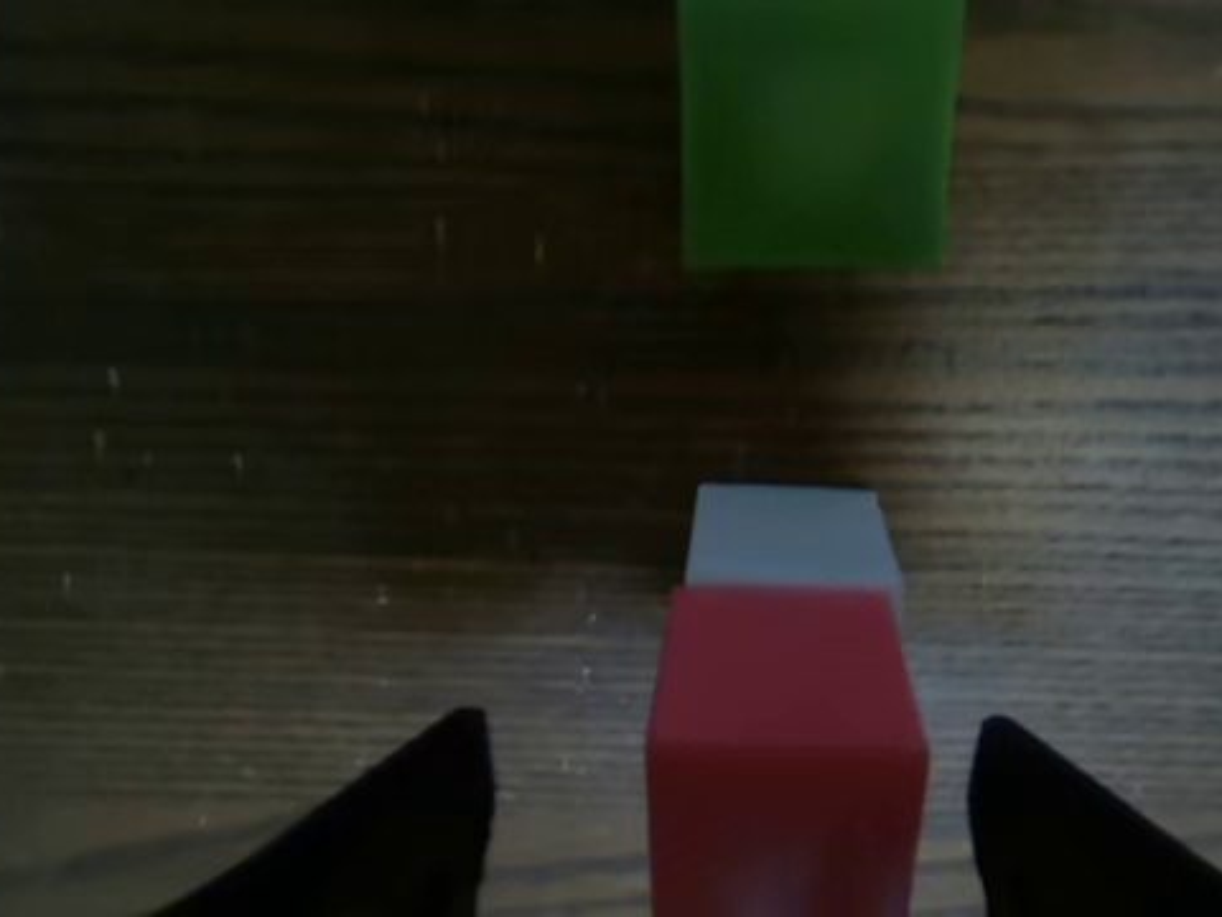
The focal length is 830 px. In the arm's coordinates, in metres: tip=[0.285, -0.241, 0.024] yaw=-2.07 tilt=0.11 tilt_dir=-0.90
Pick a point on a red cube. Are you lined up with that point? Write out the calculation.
Red cube: at (780, 750)
Where the gripper would land: (722, 766)
Gap right in the picture: about 0.006 m
Gap up in the picture: about 0.018 m
Picture right, in the arm's axes = (cos(yaw), sin(yaw)) = (cos(-2.07), sin(-2.07)) = (-0.479, -0.878)
Picture up, in the arm's axes = (-sin(yaw), cos(yaw)) = (0.878, -0.479)
Move = gap right * picture right + gap up * picture up = 0.006 * (-0.479, -0.878) + 0.018 * (0.878, -0.479) = (0.013, -0.014) m
New position = tip + move = (0.285, -0.241) + (0.013, -0.014) = (0.298, -0.255) m
Distance to move = sqrt(0.013^2 + (-0.014)^2) = 0.019 m
Lined up (within 0.02 m)? 0.019 < 0.02, so yes
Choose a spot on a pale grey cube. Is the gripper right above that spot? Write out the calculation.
Pale grey cube: at (793, 541)
Where the gripper would land: (722, 766)
Gap right in the picture: about 0.010 m
Gap up in the picture: about 0.020 m
Picture right, in the arm's axes = (cos(yaw), sin(yaw)) = (cos(-2.07), sin(-2.07)) = (-0.479, -0.878)
Picture up, in the arm's axes = (-sin(yaw), cos(yaw)) = (0.878, -0.479)
Move = gap right * picture right + gap up * picture up = 0.010 * (-0.479, -0.878) + 0.020 * (0.878, -0.479) = (0.013, -0.018) m
New position = tip + move = (0.285, -0.241) + (0.013, -0.018) = (0.298, -0.259) m
Distance to move = sqrt(0.013^2 + (-0.018)^2) = 0.022 m
Lined up (within 0.02 m)? 0.022 >= 0.02, so no
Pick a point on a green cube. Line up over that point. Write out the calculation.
Green cube: at (821, 128)
Where the gripper would land: (722, 766)
Gap right in the picture: about 0.010 m
Gap up in the picture: about 0.069 m
Picture right, in the arm's axes = (cos(yaw), sin(yaw)) = (cos(-2.07), sin(-2.07)) = (-0.479, -0.878)
Picture up, in the arm's axes = (-sin(yaw), cos(yaw)) = (0.878, -0.479)
Move = gap right * picture right + gap up * picture up = 0.010 * (-0.479, -0.878) + 0.069 * (0.878, -0.479) = (0.056, -0.042) m
New position = tip + move = (0.285, -0.241) + (0.056, -0.042) = (0.341, -0.283) m
Distance to move = sqrt(0.056^2 + (-0.042)^2) = 0.070 m
Lined up before the move (within 0.02 m)? 0.070 >= 0.02, so no
